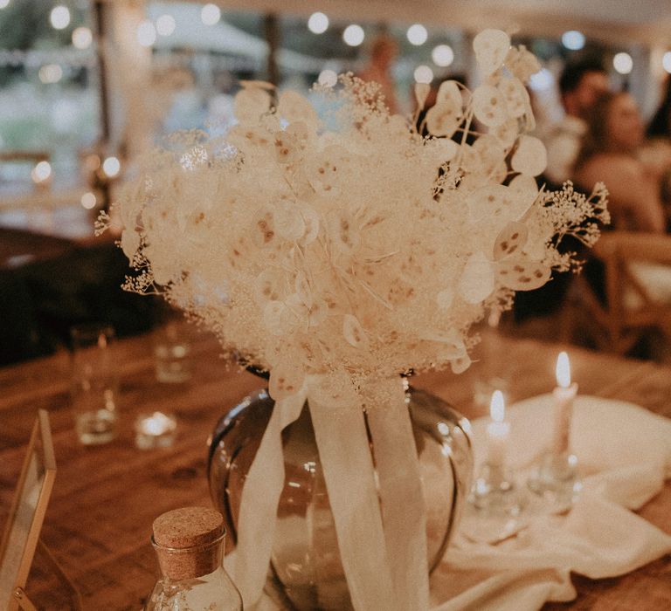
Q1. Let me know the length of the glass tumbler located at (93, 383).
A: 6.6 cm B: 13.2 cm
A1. B: 13.2 cm

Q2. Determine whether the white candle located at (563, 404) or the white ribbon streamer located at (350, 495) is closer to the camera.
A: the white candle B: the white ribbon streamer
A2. B: the white ribbon streamer

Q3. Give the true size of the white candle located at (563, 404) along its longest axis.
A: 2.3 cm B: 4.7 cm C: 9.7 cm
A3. C: 9.7 cm

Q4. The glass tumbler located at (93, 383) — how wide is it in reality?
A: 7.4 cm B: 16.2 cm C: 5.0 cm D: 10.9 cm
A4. C: 5.0 cm

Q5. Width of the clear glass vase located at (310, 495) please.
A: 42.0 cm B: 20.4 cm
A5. B: 20.4 cm

